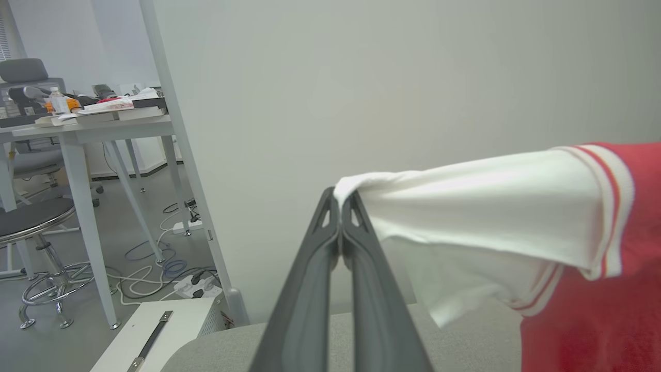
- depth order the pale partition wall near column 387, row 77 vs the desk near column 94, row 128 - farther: the desk
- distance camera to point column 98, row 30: 212.2 cm
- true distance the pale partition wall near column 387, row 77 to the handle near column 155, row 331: 94.1 cm
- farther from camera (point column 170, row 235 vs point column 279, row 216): point column 170, row 235
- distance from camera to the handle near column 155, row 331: 72.4 cm
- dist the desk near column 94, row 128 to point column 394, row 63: 83.4 cm
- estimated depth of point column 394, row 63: 51.4 cm
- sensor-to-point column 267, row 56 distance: 51.1 cm
